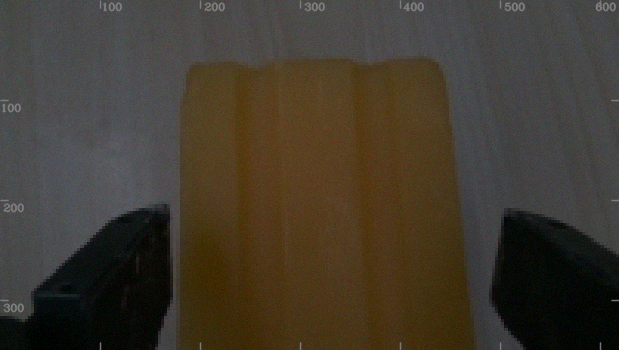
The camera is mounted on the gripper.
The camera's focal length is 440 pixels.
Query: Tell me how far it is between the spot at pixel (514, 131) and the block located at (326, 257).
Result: 0.143m
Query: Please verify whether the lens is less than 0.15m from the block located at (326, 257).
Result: yes
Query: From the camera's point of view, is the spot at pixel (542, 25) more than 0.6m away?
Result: no
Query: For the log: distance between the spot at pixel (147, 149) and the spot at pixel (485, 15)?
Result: 0.175m
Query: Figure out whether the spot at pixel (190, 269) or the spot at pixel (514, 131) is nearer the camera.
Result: the spot at pixel (190, 269)
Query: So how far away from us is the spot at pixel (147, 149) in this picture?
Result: 0.200m
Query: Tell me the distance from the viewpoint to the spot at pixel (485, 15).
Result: 0.225m
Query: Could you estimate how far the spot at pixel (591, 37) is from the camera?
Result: 0.224m
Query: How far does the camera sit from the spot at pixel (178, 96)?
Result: 0.207m
